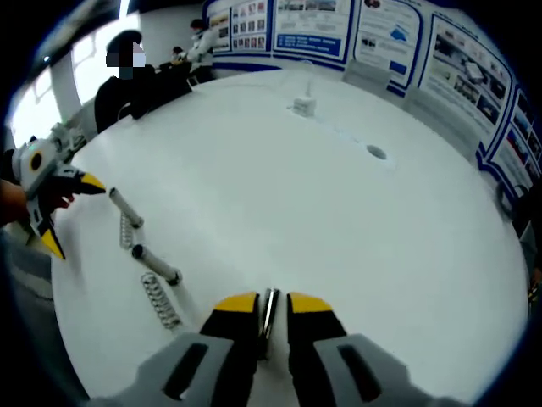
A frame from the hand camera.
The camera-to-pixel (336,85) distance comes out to 596mm.
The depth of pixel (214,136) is 271mm.
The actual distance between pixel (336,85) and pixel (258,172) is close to 683mm.
